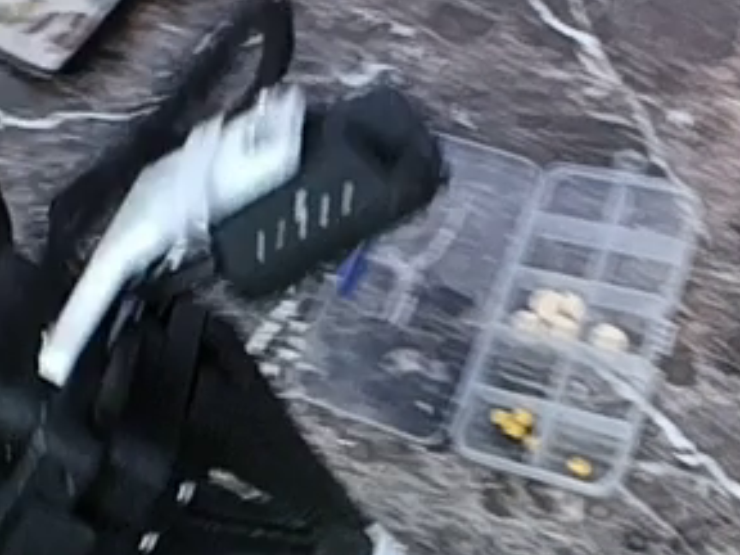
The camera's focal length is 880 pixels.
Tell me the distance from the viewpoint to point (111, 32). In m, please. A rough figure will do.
Roughly 0.56m
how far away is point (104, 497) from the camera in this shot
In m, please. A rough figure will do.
Roughly 0.18m
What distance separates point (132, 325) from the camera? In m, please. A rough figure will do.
Roughly 0.20m
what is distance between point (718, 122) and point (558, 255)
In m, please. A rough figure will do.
Roughly 0.10m
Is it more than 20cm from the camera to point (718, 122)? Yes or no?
Yes
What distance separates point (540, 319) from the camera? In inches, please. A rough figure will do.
Roughly 13in
